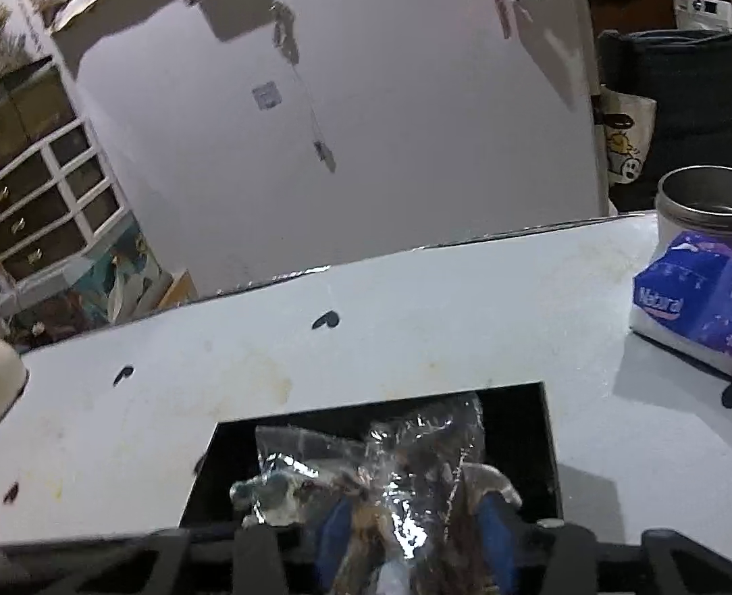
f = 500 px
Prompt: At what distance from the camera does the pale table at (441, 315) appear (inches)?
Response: 16.9

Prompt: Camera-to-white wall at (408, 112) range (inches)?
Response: 40.7

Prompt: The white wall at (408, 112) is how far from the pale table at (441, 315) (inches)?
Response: 28.9

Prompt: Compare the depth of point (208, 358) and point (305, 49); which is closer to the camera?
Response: point (208, 358)

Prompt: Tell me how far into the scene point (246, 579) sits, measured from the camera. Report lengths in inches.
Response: 2.6

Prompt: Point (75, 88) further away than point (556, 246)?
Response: Yes.

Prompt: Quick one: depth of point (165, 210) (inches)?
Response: 49.1

